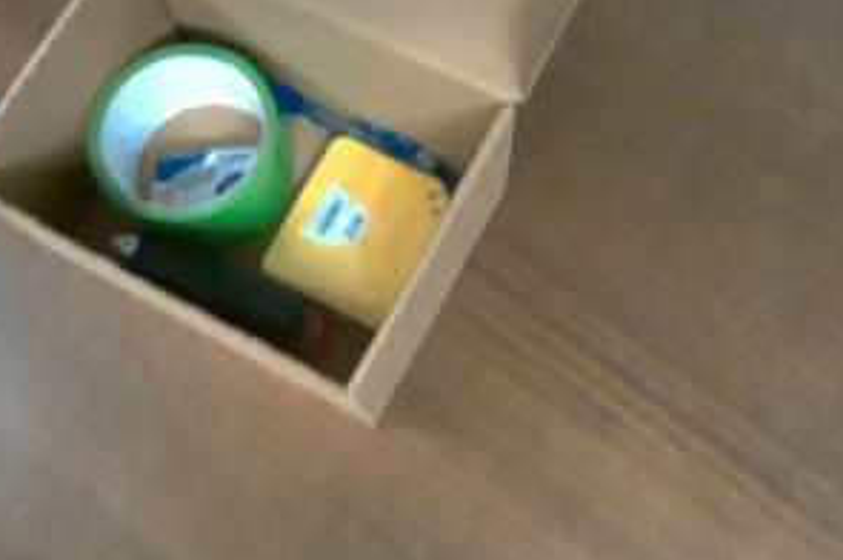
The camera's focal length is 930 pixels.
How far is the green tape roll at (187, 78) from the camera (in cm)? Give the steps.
Actual span ≈ 9.4 cm
Edge pixels: (87, 141), (284, 141)
Span in pixels = 284 - 87 = 197 px
Distance from the camera = focal length * actual span / span in pixels = 930 * 9.4 / 197 = 44.4 cm
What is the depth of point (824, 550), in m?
0.412
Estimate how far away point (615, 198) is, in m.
0.462
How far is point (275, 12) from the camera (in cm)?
40.7
